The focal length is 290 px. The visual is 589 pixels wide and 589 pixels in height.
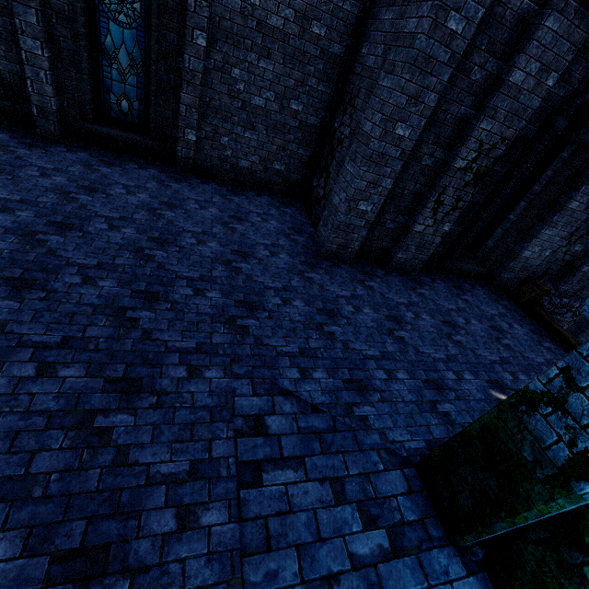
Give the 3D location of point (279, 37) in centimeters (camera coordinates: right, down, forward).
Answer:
(-34, -577, 661)

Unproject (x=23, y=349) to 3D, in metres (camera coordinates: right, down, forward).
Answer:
(-2.96, 0.60, 3.21)

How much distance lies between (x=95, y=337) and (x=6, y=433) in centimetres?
121

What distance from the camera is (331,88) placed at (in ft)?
24.5

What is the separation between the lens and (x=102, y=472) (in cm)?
264

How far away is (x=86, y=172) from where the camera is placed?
252 inches

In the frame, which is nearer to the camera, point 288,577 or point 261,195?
point 288,577

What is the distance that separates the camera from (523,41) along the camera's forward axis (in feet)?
16.0

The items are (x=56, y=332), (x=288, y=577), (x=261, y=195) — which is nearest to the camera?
(x=288, y=577)

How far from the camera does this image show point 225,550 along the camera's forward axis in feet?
8.23

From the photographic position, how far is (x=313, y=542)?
9.07 ft

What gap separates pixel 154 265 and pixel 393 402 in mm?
4340

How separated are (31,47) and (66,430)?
7633mm

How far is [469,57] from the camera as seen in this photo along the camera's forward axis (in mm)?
4980

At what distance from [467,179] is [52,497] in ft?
26.1

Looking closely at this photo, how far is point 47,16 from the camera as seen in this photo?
5848 millimetres

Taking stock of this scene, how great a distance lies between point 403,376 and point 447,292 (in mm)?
3918

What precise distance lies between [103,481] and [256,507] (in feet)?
4.57

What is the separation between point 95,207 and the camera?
5.56 m

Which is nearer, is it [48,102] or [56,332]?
[56,332]

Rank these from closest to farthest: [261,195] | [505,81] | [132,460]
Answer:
[132,460] → [505,81] → [261,195]

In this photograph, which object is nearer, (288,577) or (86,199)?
(288,577)

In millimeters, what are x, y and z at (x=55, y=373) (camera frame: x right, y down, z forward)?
(-2544, 838, 3137)
